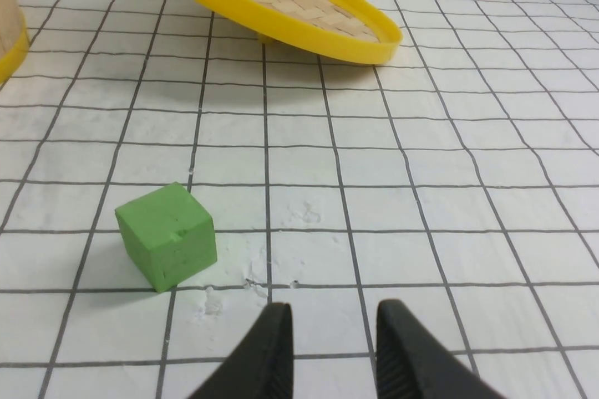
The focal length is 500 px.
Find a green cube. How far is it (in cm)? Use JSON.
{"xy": [166, 225], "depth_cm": 23.7}
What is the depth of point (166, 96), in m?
0.379
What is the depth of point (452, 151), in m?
0.359
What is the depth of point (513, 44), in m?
0.493
